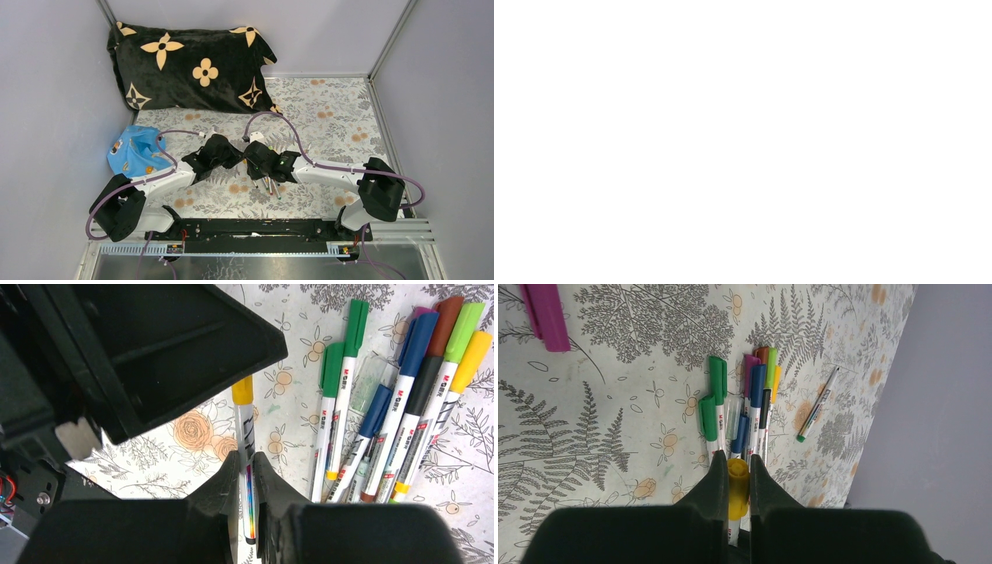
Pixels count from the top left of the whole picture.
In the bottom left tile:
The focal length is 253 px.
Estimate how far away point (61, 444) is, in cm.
5.7
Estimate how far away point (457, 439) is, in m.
0.191
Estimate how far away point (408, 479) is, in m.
0.186
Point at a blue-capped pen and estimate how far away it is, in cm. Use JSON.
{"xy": [402, 397], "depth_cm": 17.6}
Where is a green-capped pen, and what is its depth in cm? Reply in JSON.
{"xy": [347, 377], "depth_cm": 19.1}
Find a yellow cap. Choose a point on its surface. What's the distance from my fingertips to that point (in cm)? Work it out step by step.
Where the fingertips would meet: at (248, 458), depth ≈ 14.9 cm
Yellow cap: at (242, 391), depth ≈ 12.2 cm
Forward = object depth − fingertip depth = 12.2 − 14.9 = -2.7 cm
Right of the fingertips ≈ -0.2 cm
Down from the fingertips ≈ -3.6 cm
Distance = √(forward² + right² + down²) = √((-2.7)² + (-0.2)² + (-3.6)²) = 4.5 cm
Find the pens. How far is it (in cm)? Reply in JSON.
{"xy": [373, 418], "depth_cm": 19.2}
